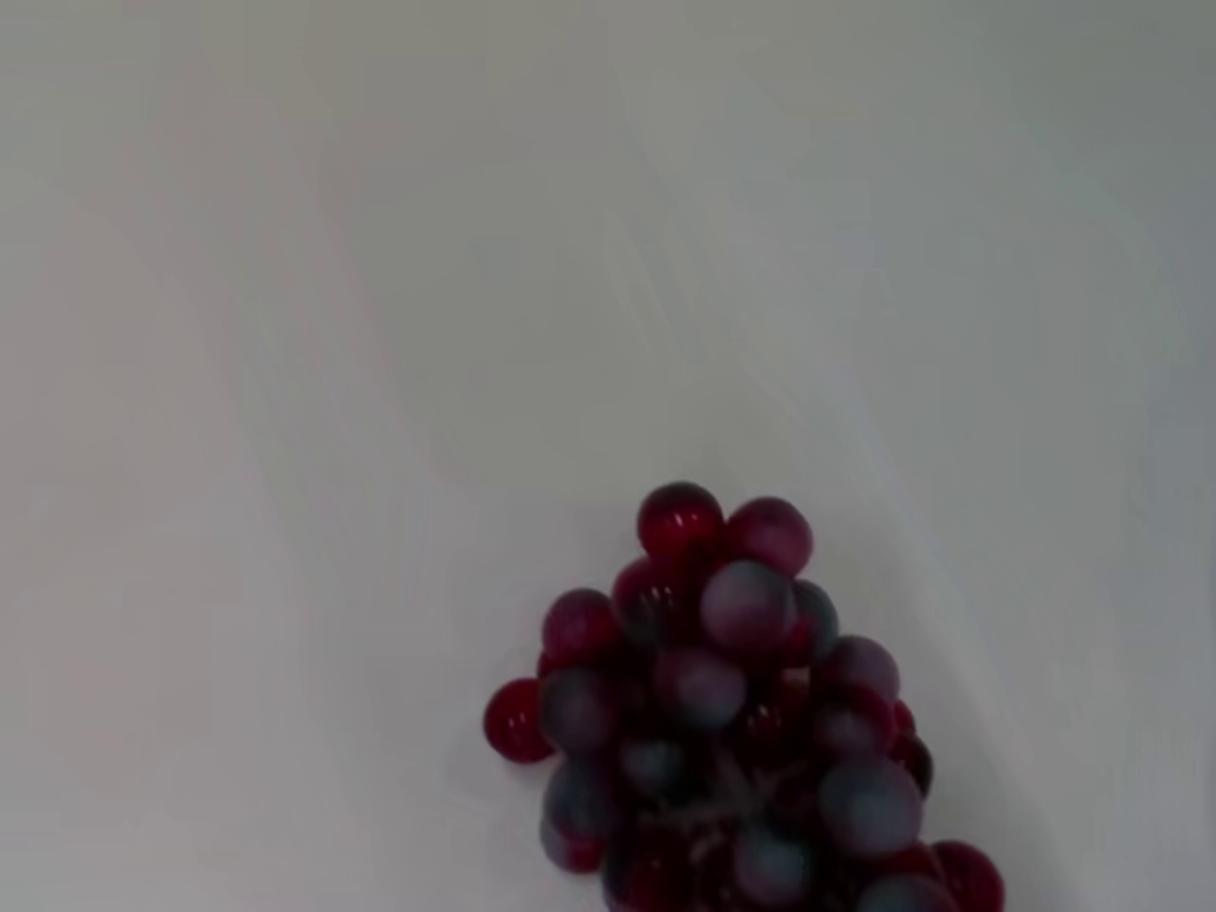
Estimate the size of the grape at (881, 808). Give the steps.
Actual span ≈ 2.0 cm
Opposite edges: (819, 808), (922, 808)
Apparent span = 922 − 819 = 103 px
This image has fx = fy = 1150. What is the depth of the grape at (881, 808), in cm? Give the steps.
Depth = focal length × actual span ÷ apparent span = 1150 × 2.0 ÷ 103 = 22.3 cm
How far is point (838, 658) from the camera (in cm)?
26.5
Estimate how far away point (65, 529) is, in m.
0.33
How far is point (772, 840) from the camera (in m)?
0.23
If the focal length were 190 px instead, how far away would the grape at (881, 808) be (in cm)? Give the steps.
Depth = focal length × actual span ÷ apparent span = 190 × 2.0 ÷ 103 = 3.7 cm
